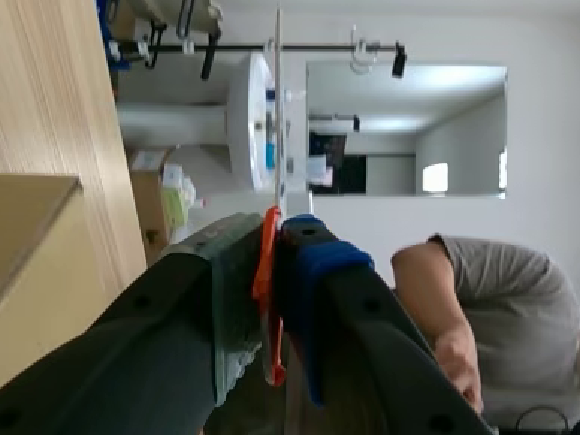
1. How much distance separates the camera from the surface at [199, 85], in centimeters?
234.0 cm or so.
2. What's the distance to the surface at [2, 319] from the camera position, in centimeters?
14.8 cm, roughly.
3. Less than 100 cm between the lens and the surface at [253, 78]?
nope
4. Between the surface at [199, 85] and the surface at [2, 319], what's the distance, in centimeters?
Straight line: 227.6 cm.
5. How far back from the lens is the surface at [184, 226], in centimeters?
It's about 218.5 cm away.
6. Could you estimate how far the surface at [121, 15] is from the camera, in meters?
Looks like 2.044 m.
